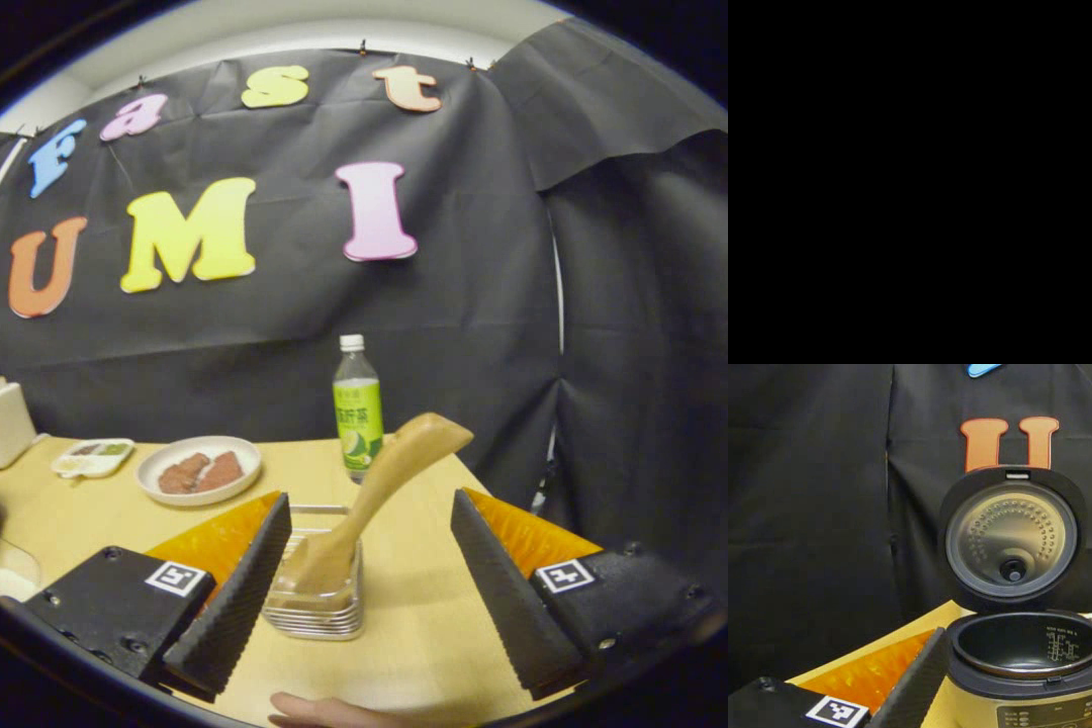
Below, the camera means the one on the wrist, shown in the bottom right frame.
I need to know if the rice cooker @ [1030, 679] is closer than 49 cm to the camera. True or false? true
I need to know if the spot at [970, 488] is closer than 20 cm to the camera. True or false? false
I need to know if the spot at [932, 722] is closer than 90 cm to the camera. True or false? true
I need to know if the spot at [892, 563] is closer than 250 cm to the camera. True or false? true
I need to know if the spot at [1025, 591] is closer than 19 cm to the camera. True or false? false
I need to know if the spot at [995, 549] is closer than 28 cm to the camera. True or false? false
